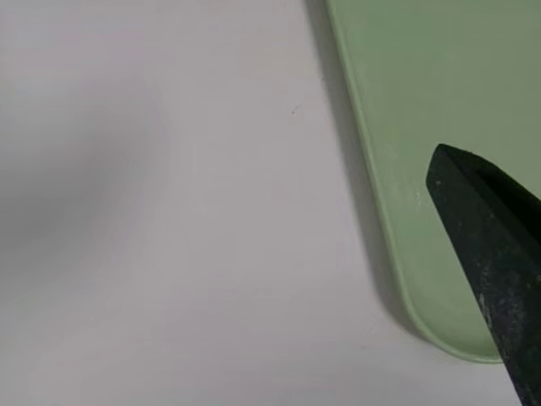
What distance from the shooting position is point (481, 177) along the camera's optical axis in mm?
118

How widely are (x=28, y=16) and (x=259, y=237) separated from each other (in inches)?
5.85

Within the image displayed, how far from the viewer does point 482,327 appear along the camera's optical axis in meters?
0.286

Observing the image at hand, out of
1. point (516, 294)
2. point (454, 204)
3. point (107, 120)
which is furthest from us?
point (107, 120)

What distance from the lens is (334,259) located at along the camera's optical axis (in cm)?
28.7

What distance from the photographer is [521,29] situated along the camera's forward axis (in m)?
0.293

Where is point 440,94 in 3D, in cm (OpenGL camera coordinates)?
(7.0, 4.6, -29.0)

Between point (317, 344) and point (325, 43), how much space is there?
131mm

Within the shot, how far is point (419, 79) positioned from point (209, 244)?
0.375 ft

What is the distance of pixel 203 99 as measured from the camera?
28.7cm

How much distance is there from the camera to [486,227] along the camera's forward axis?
0.112m

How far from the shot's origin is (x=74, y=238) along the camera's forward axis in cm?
28.2

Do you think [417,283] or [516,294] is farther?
[417,283]

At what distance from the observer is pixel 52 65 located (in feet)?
0.933

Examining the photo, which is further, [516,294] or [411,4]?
[411,4]

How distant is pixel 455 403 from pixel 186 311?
0.117m

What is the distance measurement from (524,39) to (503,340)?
0.215 meters

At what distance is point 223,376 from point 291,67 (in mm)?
138

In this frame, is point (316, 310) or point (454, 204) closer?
point (454, 204)

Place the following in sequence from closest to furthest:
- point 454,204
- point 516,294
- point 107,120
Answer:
point 516,294 < point 454,204 < point 107,120

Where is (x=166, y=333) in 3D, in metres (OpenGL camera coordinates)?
(-0.046, -0.058, -0.282)

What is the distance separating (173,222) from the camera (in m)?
0.284

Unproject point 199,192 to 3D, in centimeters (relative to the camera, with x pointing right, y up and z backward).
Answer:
(-3.2, 0.5, -28.5)
